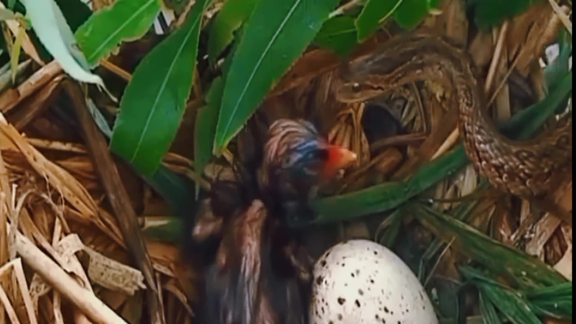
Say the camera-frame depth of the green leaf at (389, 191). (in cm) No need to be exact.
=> Close to 19 cm.
